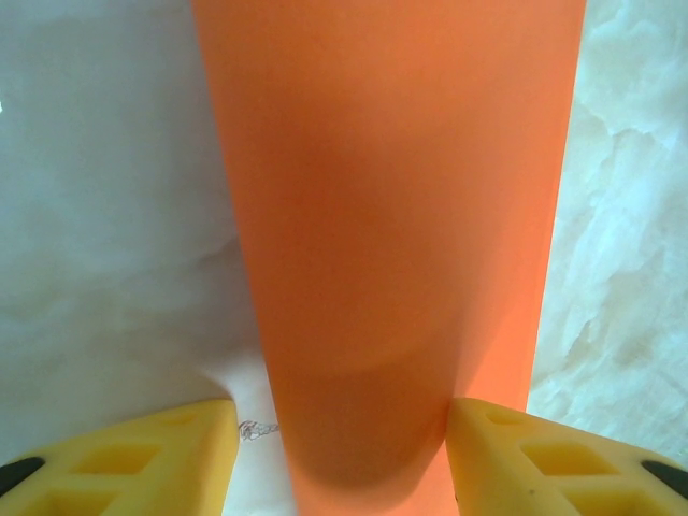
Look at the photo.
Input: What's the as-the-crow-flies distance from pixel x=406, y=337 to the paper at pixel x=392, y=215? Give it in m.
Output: 0.03
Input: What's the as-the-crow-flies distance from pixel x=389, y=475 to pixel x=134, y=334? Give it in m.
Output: 0.07
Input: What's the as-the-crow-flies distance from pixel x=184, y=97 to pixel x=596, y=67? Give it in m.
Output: 0.09
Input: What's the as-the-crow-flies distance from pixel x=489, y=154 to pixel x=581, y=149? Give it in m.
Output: 0.04
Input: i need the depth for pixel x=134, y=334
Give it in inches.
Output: 3
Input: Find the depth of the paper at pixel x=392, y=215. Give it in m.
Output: 0.08
